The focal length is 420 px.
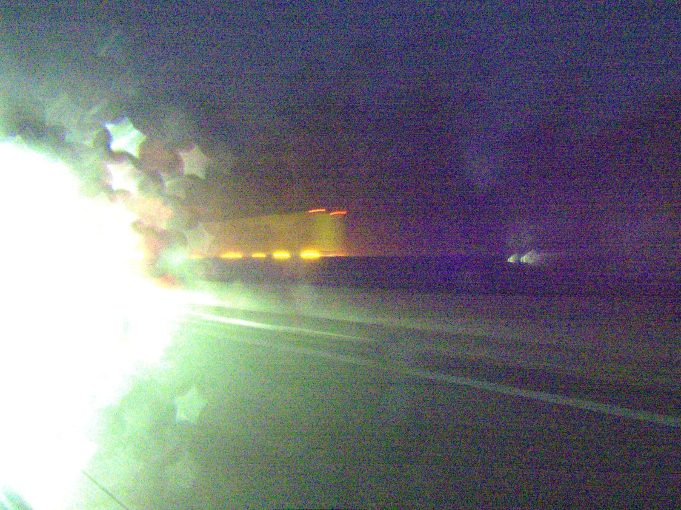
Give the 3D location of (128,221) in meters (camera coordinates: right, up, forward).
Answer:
(-1.79, 0.28, 3.49)

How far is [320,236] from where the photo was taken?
29.9 metres

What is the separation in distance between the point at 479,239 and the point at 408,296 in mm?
30821

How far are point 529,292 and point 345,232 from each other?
25.3 metres

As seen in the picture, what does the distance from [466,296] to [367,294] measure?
180 cm

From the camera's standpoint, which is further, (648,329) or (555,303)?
(555,303)

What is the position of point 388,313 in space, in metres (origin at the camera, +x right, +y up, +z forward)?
(0.80, -0.97, 7.26)

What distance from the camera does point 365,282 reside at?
27.3 ft

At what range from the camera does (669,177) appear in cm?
2888

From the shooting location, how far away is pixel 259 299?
938cm

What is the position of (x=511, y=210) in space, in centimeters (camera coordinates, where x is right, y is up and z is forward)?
(1442, 368, 3666)

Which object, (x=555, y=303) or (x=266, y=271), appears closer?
(x=555, y=303)

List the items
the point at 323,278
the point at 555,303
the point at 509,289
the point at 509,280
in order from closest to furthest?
the point at 555,303
the point at 509,289
the point at 509,280
the point at 323,278

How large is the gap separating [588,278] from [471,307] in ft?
5.89

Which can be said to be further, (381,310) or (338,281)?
(338,281)

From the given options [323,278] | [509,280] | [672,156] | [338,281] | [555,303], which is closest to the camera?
[555,303]

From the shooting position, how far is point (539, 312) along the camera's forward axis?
585cm

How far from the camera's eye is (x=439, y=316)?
6756 millimetres

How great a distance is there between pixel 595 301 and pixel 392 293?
2.95 meters

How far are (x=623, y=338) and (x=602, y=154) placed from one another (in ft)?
92.8

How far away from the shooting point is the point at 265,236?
32.8 meters

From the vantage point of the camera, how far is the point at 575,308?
5.61 metres

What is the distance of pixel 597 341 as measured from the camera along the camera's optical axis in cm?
537
